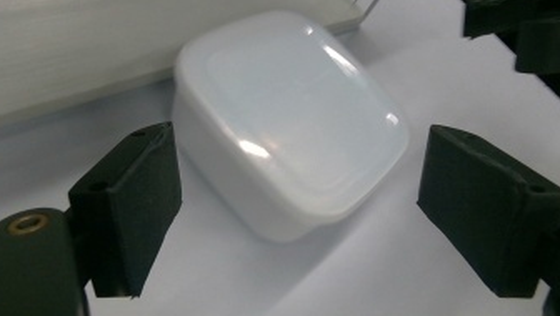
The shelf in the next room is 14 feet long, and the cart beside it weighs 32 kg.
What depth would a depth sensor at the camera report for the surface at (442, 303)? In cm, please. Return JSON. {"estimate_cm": 25.2}
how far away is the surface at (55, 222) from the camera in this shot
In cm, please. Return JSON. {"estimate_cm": 6.9}
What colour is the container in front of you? The container is white.
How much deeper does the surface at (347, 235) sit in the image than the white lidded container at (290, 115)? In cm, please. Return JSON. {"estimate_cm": 5.6}
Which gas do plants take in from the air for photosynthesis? Carbon dioxide.
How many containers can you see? Just one.
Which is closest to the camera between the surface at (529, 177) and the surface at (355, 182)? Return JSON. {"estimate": "surface at (529, 177)"}
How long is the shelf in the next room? The shelf in the next room is 14 feet long.
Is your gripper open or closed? It is open.
